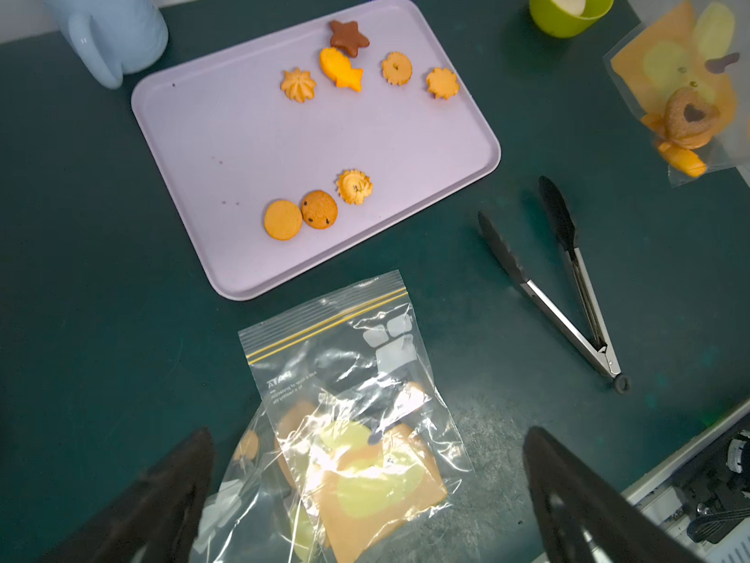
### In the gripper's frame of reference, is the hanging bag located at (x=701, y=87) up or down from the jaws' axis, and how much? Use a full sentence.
In the tool frame, the up-or-down offset from the tool line to the hanging bag located at (x=701, y=87) is 9.8 cm up.

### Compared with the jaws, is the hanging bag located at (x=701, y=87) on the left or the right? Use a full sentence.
From the hand's current position, the hanging bag located at (x=701, y=87) is to the right.

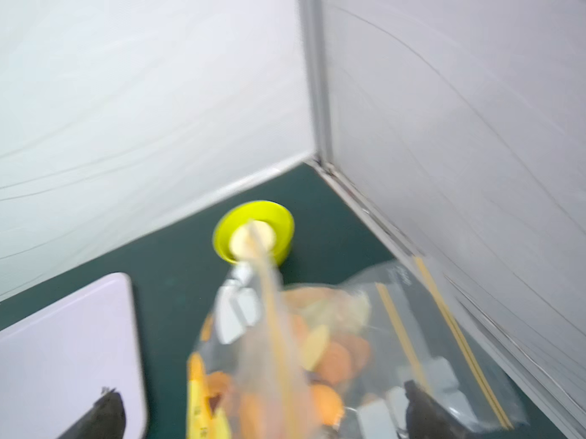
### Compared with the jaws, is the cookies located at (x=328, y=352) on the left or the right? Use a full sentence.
From the hand's current position, the cookies located at (x=328, y=352) are to the right.

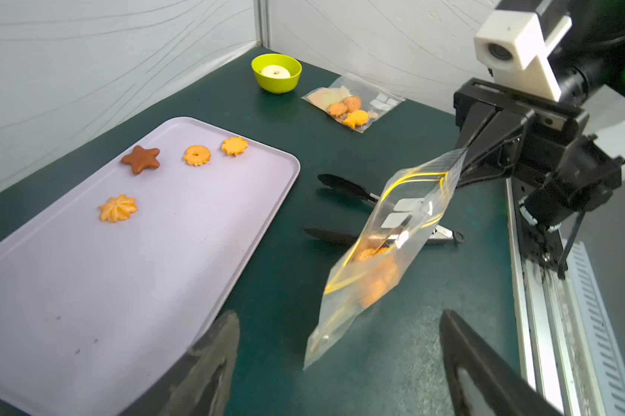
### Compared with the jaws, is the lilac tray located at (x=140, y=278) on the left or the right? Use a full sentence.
From the hand's current position, the lilac tray is to the left.

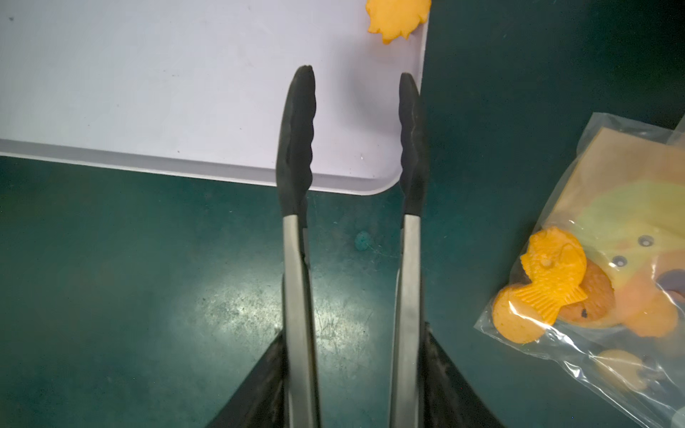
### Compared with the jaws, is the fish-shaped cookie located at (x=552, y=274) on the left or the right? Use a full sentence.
From the hand's current position, the fish-shaped cookie located at (x=552, y=274) is to the right.

